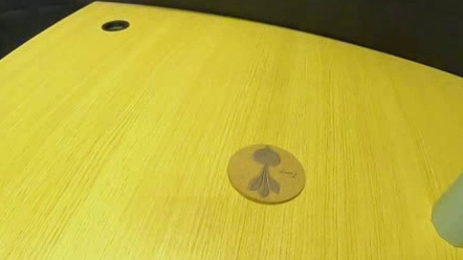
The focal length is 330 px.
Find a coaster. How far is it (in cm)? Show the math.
Pixel: (266, 173)
Edges: (227, 174), (304, 174)
Size in the image = 304 − 227 = 77 px
Real size ≈ 8.8 cm
Depth = focal length × real size / size in the image = 330 × 8.8 / 77 = 37.7 cm
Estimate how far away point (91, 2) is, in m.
0.711
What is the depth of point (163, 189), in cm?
33.8
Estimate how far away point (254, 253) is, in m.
0.299
